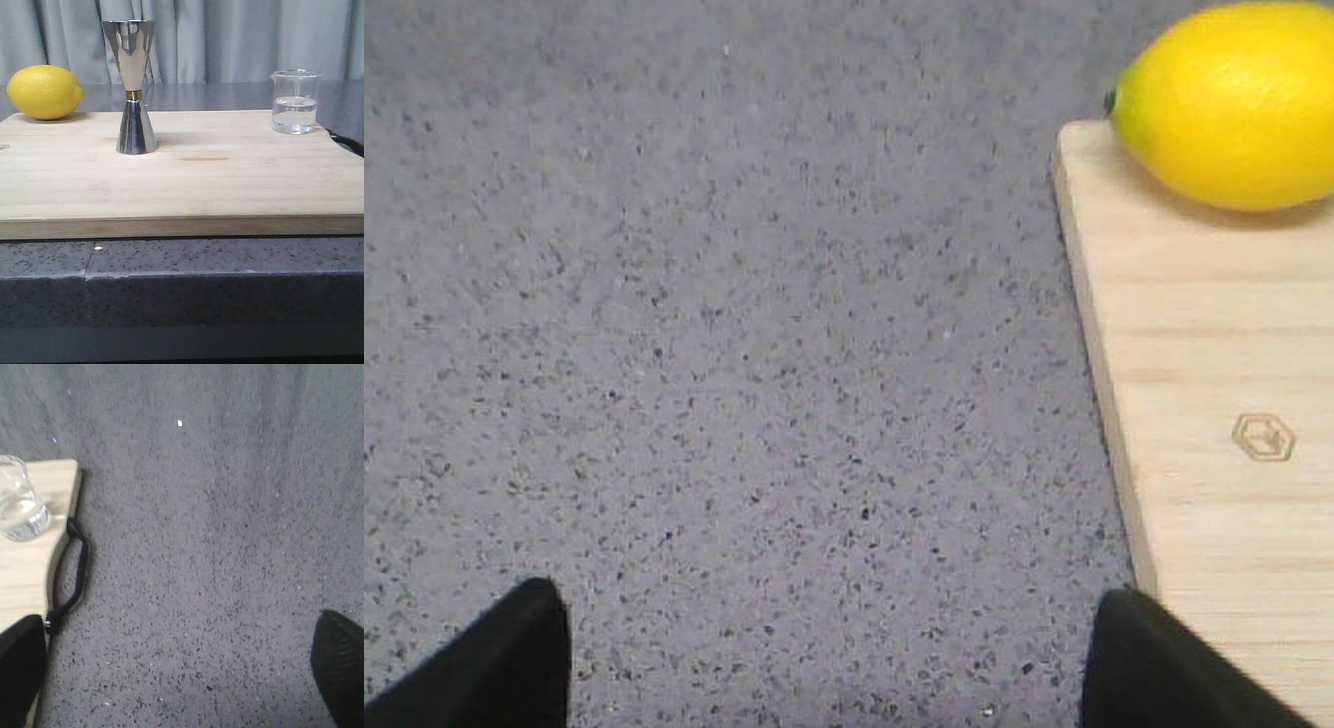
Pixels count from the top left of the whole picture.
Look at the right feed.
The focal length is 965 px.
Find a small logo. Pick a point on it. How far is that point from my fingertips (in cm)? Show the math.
Where the fingertips would meet: at (831, 651), depth: about 11.6 cm
Small logo: at (1266, 434), depth: about 28.2 cm
Forward = object depth - fingertip depth = 28.2 - 11.6 = 16.6 cm
Right of the fingertips: about 12.5 cm
Down from the fingertips: about -1.6 cm
Total distance = sqrt(forward^2 + right^2 + down^2) = sqrt(16.6^2 + 12.5^2 + (-1.6)^2) = 20.8 cm
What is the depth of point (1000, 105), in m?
0.39
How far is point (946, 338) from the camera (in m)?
0.32
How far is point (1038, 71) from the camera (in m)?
0.40
